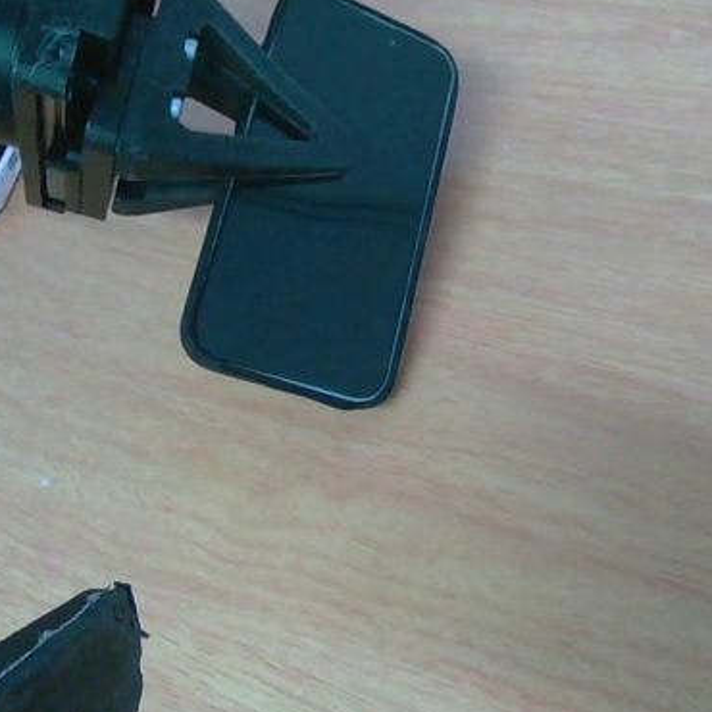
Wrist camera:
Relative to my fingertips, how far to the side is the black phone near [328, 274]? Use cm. Left by 3.9 cm
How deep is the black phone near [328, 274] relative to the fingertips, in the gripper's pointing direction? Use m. 0.181 m
